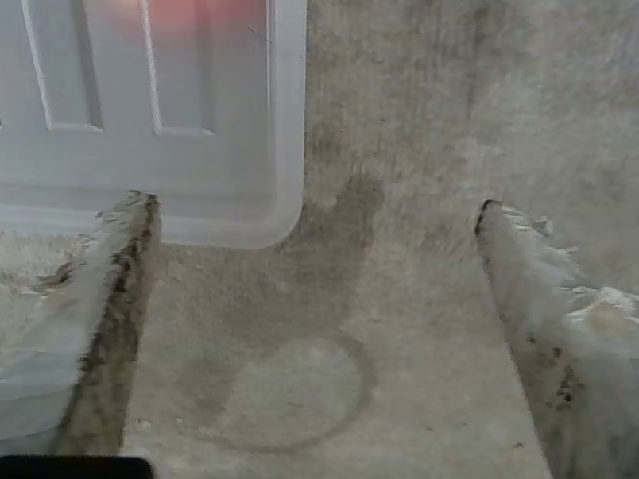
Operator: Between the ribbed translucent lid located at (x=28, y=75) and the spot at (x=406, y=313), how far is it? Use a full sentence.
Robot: Going straight from the spot at (x=406, y=313) to the ribbed translucent lid located at (x=28, y=75) covers 0.199 m.
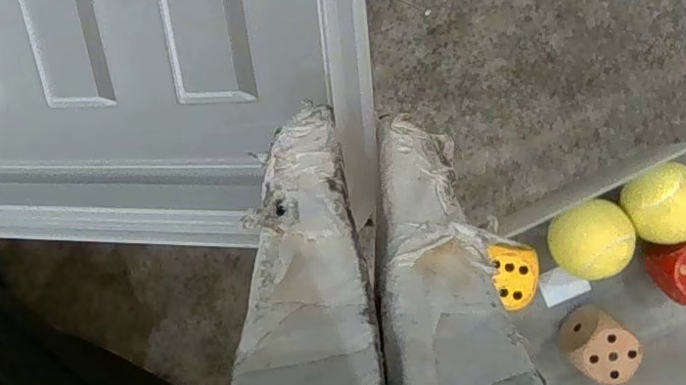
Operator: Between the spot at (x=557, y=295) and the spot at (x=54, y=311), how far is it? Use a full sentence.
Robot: Going straight from the spot at (x=54, y=311) to the spot at (x=557, y=295) covers 0.463 m.
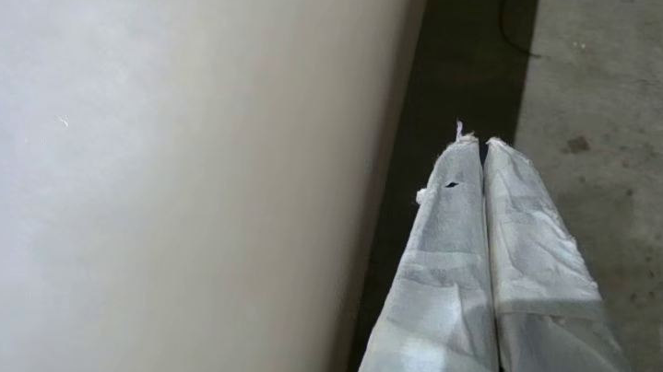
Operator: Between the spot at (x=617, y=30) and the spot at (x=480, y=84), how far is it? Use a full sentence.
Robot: Going straight from the spot at (x=480, y=84) to the spot at (x=617, y=30) covers 0.173 m.
